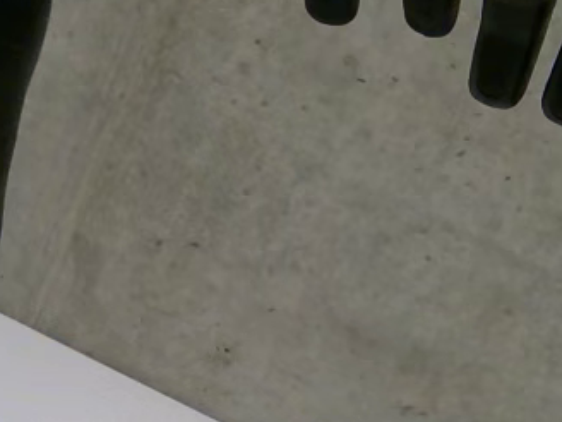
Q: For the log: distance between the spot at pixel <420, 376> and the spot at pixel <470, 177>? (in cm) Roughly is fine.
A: 21 cm
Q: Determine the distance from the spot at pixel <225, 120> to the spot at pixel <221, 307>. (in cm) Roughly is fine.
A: 19 cm
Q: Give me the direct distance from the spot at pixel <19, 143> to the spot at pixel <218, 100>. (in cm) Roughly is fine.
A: 22 cm
